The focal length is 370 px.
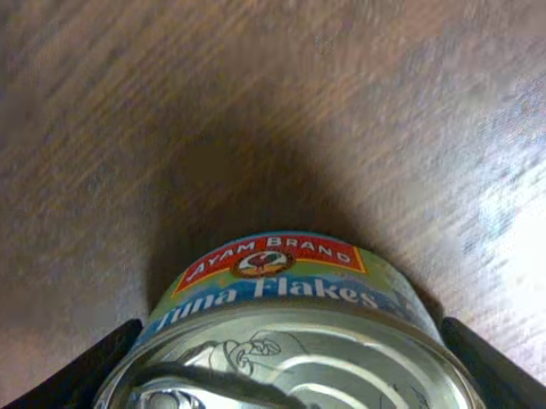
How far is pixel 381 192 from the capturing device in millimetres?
82

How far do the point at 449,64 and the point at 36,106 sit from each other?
0.088m

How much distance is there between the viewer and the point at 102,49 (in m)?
0.078

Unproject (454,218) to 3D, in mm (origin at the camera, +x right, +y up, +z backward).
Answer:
(42, -3, -83)

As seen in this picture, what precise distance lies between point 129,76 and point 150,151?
0.053 ft

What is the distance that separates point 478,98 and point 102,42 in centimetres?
7.8

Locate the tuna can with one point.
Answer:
(275, 300)

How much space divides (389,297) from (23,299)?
0.096m

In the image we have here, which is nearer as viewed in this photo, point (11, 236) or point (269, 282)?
point (269, 282)

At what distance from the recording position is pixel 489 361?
6.9cm

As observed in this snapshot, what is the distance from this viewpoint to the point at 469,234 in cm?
8.3

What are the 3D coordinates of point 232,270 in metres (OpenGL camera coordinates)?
(-0.008, -0.013, -0.075)

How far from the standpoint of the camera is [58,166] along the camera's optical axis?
3.47 inches

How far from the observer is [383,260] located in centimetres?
8.7

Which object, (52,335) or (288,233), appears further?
(52,335)

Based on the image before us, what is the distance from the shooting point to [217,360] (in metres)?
0.063

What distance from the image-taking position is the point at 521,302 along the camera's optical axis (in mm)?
88

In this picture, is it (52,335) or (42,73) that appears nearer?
(42,73)
